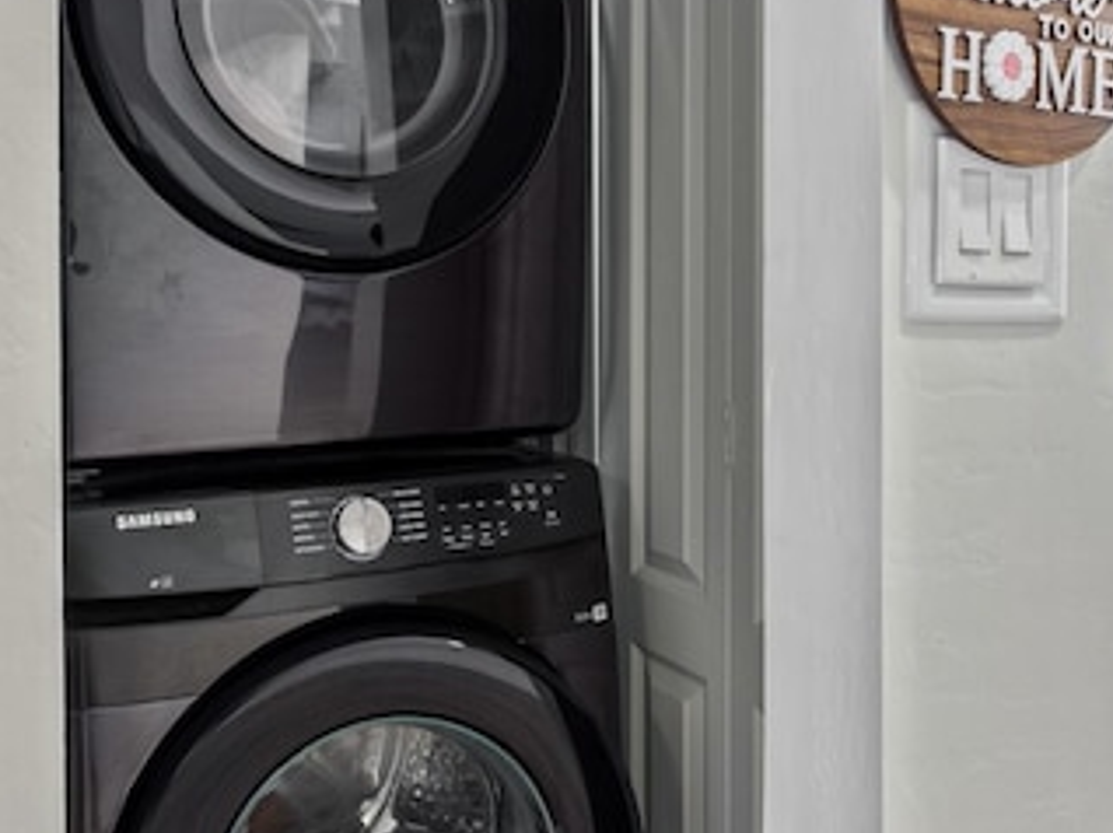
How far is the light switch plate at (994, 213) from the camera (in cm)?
110.1
